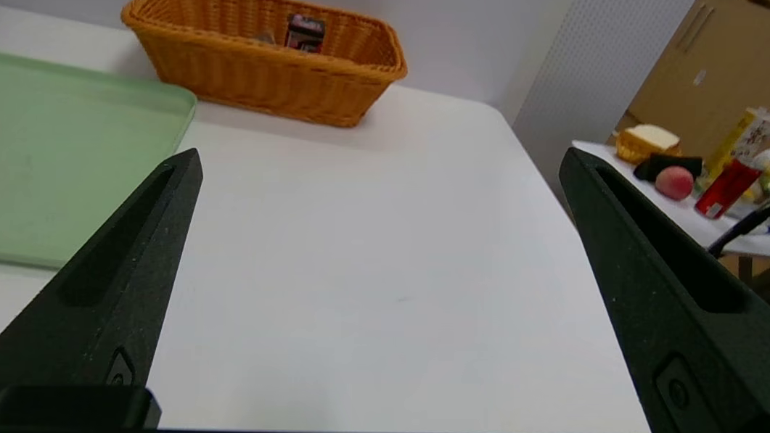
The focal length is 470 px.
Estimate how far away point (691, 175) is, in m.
1.19
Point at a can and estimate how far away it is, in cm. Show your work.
Pixel: (305, 33)
Edges: (287, 28), (323, 39)
Size in the image = √((323 − 287)² + (39 − 28)²) = 38 px
Real size ≈ 4.2 cm
Depth = focal length × real size / size in the image = 470 × 4.2 / 38 = 51.9 cm
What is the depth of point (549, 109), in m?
1.49
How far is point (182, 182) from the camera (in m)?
0.11
